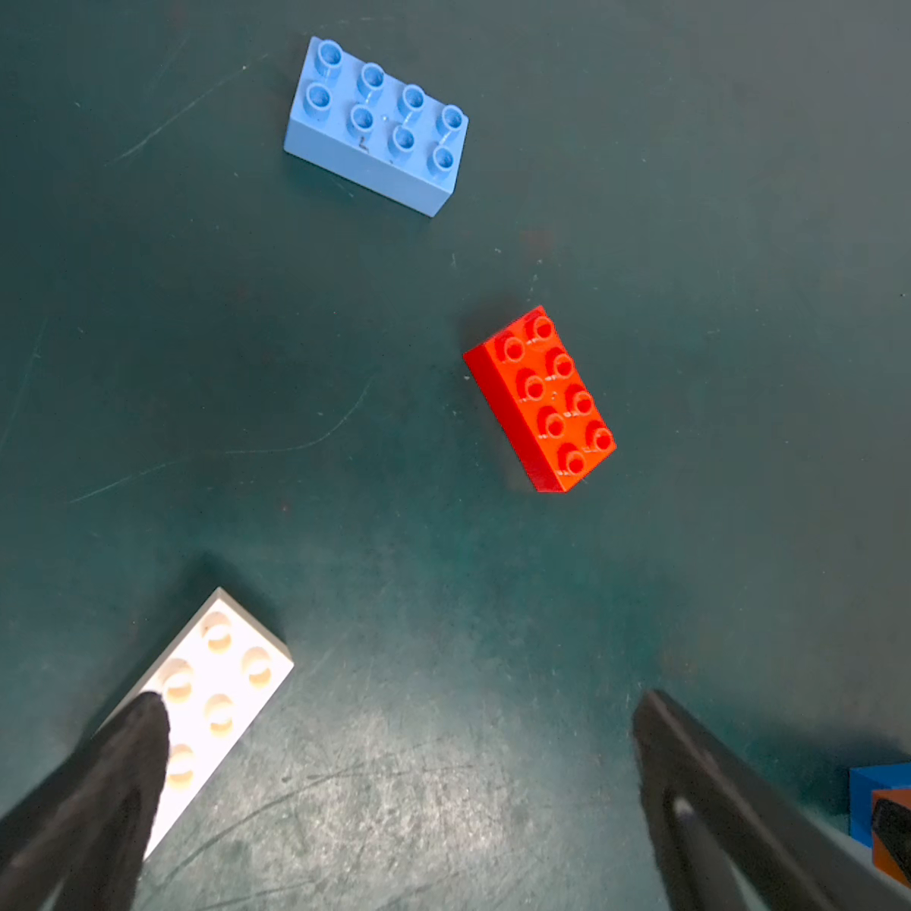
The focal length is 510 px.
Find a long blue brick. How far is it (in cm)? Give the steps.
Location: (369, 127)
Endpoints: (297, 90), (458, 164)
Apparent size = √((458 - 297)² + (164 - 90)²) = 177 px
Real size ≈ 6.1 cm
Depth = focal length · real size / apparent size = 510 · 6.1 / 177 = 17.6 cm
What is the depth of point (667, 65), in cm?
25.7
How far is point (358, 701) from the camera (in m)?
0.181
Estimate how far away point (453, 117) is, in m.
0.192
